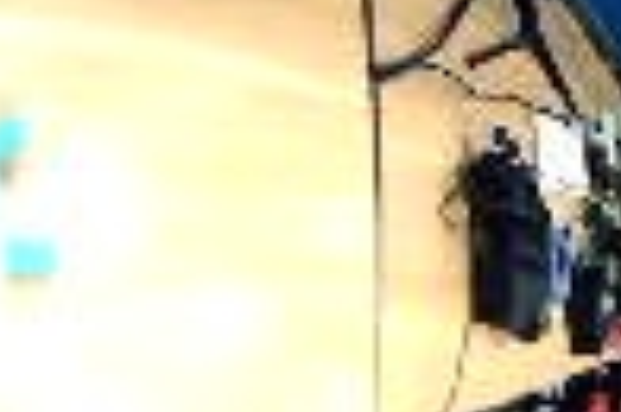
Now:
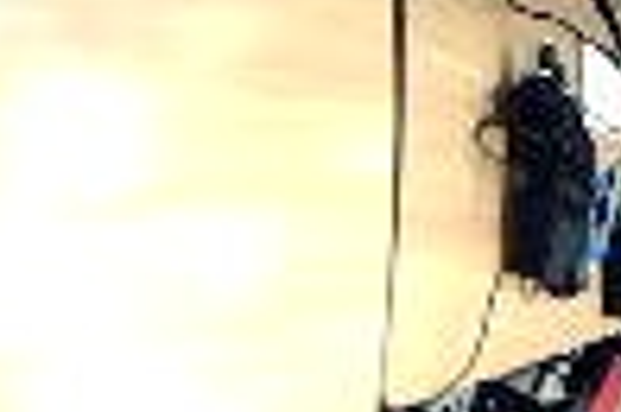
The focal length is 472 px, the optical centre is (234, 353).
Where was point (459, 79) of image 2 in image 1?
[425, 163]
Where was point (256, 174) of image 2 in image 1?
[275, 256]
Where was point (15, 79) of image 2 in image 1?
[111, 190]
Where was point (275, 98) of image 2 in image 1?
[287, 199]
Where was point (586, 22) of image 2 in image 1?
[537, 93]
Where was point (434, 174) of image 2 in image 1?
[406, 242]
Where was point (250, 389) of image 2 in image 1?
out of view
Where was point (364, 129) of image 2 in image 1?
[352, 217]
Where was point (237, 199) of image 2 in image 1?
[263, 276]
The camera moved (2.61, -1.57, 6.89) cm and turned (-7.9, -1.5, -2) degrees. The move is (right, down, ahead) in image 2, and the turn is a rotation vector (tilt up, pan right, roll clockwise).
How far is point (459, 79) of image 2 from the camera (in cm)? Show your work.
Match in image 1: (425, 163)
Lens distortion: too large to triangulate
Depth: about 33.5 cm
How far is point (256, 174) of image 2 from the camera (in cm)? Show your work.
Match in image 1: (275, 256)
Lens distortion: too large to triangulate
Depth: about 21.1 cm
